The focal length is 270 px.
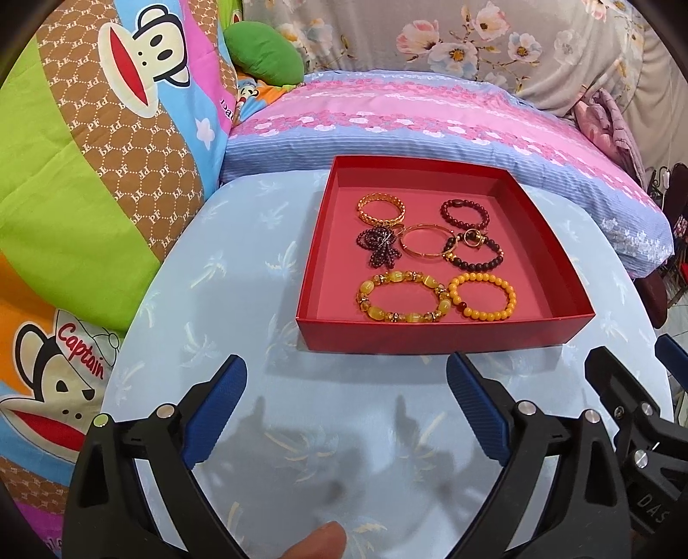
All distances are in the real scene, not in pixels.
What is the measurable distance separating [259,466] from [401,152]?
1.487ft

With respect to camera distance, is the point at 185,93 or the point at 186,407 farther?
the point at 185,93

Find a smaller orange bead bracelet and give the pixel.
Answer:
[484, 297]

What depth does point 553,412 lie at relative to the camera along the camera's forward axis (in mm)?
146

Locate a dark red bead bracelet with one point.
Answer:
[465, 213]

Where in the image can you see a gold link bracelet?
[381, 209]

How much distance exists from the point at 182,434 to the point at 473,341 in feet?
0.591

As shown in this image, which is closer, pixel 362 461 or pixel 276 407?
pixel 362 461

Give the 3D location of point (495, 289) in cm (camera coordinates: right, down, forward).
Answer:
(14.5, 1.0, 22.6)

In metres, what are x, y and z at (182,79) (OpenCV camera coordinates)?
(-0.248, -0.306, 0.259)

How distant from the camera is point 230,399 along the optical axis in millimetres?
94

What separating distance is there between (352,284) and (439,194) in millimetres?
193

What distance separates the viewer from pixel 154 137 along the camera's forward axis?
0.796ft

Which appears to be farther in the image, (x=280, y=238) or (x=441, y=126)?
(x=441, y=126)

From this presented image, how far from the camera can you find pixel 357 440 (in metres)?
0.156

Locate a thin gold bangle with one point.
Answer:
(424,243)

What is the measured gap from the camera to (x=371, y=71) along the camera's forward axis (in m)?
0.867

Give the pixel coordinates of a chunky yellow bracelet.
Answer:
(402, 297)

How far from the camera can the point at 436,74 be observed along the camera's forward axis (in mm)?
822

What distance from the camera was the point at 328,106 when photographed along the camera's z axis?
0.521 metres

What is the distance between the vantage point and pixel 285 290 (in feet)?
0.791

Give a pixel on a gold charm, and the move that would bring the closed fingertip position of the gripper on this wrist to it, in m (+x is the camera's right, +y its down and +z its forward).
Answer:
(449, 255), offset (0.106, -0.059, 0.121)

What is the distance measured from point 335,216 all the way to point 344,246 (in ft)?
0.168
